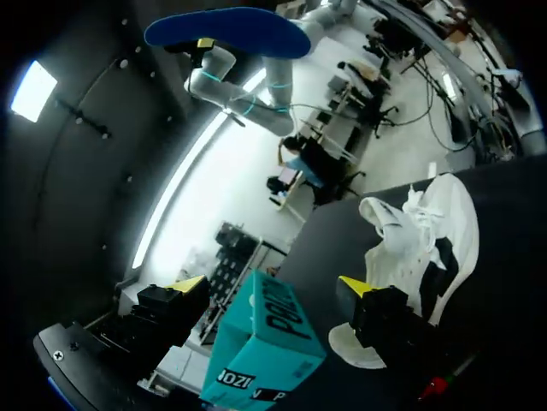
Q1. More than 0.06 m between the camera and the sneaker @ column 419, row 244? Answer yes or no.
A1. yes

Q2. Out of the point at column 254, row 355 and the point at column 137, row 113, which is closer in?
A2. point at column 254, row 355

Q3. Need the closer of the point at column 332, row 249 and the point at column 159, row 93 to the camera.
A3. point at column 332, row 249

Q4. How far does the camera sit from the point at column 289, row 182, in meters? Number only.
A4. 3.01

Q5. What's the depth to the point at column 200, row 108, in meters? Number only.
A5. 2.90

